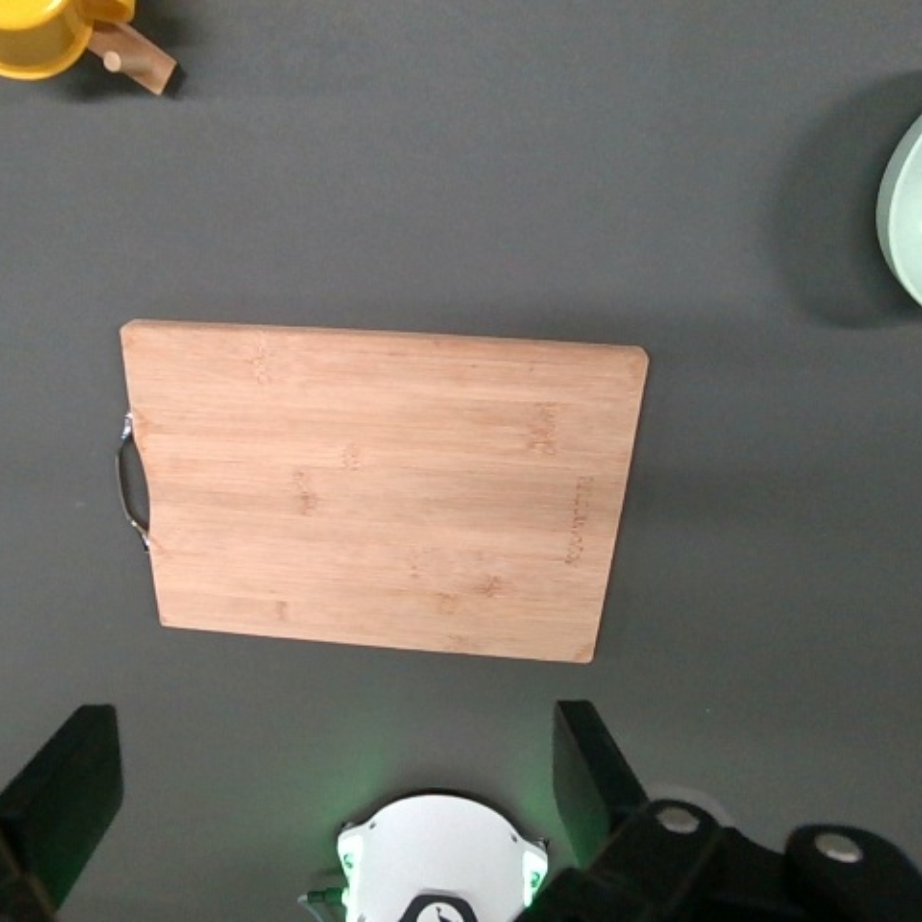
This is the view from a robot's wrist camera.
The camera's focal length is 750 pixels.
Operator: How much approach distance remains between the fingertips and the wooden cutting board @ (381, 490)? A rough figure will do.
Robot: Along the gripper's pointing direction, the wooden cutting board @ (381, 490) lies ahead of the fingertips by 13 in.
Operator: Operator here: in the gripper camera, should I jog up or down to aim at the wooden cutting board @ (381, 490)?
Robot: Per the wrist feed, pointing the jaws at the wooden cutting board @ (381, 490) needs a move up.
